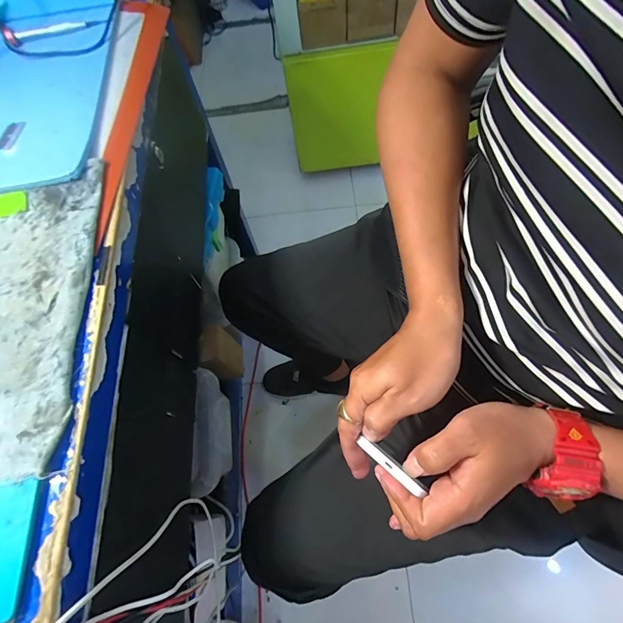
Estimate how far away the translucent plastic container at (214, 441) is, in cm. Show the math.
Endpoints: (207, 369), (201, 498)
Actual size ≈ 24.6 cm
Apparent size = √((207 - 201)² + (498 - 369)²) = 129 px
Focal length ≈ 370 px
Distance from the camera = focal length × actual size / apparent size = 370 × 24.6 / 129 = 70.6 cm
